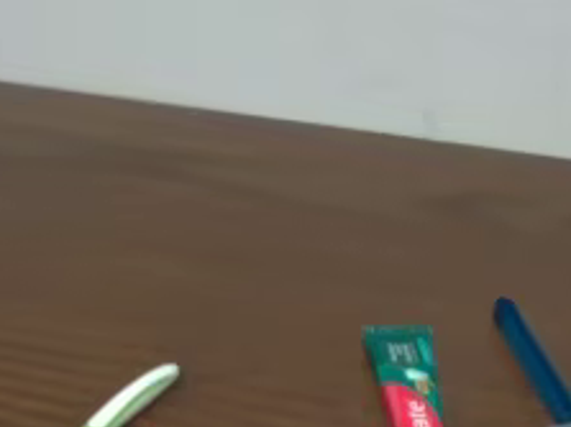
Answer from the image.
How far back from the lens is point (226, 26)?
=> Around 0.624 m.
What depth would a depth sensor at the camera report for point (241, 320)?
=> Around 0.422 m.
what depth is point (559, 147) at
=> Around 0.593 m.
What's the z-distance of point (252, 21) from the camera?
=> Around 0.616 m.
In this picture, how far from the camera is point (523, 231)?
=> Around 0.502 m.
